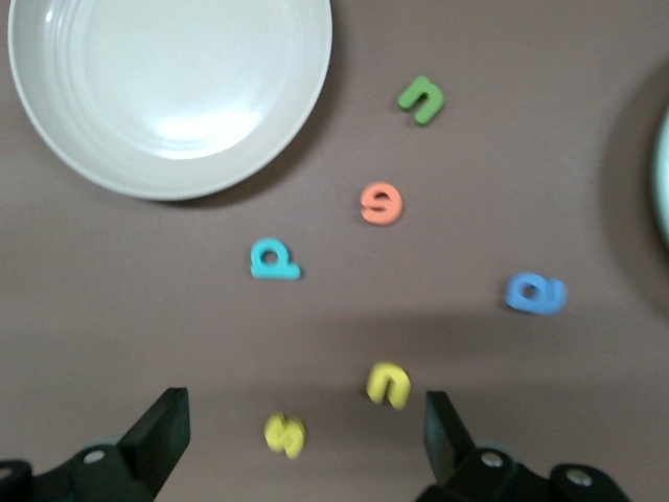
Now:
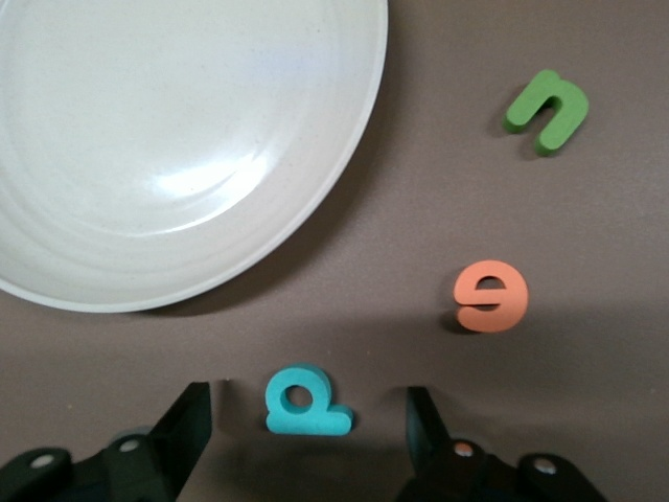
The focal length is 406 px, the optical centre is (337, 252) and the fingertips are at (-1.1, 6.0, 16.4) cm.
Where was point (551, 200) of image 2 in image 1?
[420, 152]
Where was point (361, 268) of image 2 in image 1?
[310, 185]
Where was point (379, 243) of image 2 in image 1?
[322, 171]
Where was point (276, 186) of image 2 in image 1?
[263, 132]
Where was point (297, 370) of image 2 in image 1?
[269, 239]
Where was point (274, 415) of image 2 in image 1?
[255, 267]
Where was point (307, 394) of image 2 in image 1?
[275, 255]
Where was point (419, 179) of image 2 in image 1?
[348, 135]
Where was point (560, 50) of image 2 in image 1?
[434, 64]
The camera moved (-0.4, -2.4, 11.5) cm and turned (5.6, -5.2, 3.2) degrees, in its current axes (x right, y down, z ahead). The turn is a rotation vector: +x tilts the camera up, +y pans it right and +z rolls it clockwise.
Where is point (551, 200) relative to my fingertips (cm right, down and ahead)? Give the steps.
Match in image 1: (420, 152)
Lens distortion: small
With the camera's turn undone = (420, 152) rotated by (-5.6, 5.2, -3.2) degrees = (452, 186)
Parallax in x = 452 - 551 = -99 px
Pixels from centre = 452 - 337 = 115 px
Depth = (focal length · move right - pixels from centre · move ahead) / parallax = (406 · (-0.4) - 115 · 11.5) / (-99) = (-162.4 - 1322.5) / (-99) = -1484.9 / (-99) = 15.0 cm
Right of the camera = (x - centre x) · depth / focal length = (551 - 337) · 15.0 / 406 = 7.9 cm
Down from the camera = (y - centre y) · depth / focal length = (200 - 252) · 15.0 / 406 = -1.9 cm
Offset = (right, down, depth) - fingertips = (7.9, -1.9, 15.0) - (-1.1, 6.0, 16.4) = (9.0, -7.9, -1.4) cm
If I closed now, would that point be between the fingertips? no
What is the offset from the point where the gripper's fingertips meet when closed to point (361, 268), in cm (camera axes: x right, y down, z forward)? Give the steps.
Match in image 1: (310, 185)
Lens distortion: small
With the camera's turn undone = (310, 185) rotated by (-5.6, 5.2, -3.2) degrees = (344, 226)
Parallax in y = 226 - 268 = -42 px
Pixels from centre = 226 - 252 = -26 px
Depth = (focal length · move down - pixels from centre · move ahead) / parallax = (406 · (-2.4) - (-26) · 11.5) / (-42) = (-974.4 - (-299)) / (-42) = -675.4 / (-42) = 16.1 cm
Right of the camera = (x - centre x) · depth / focal length = (361 - 337) · 16.1 / 406 = 1.0 cm
Down from the camera = (y - centre y) · depth / focal length = (268 - 252) · 16.1 / 406 = 0.6 cm
Offset = (right, down, depth) - fingertips = (1.0, 0.6, 16.1) - (-1.1, 6.0, 16.4) = (2.1, -5.4, -0.3) cm
If I closed now, would that point be between the fingertips? no
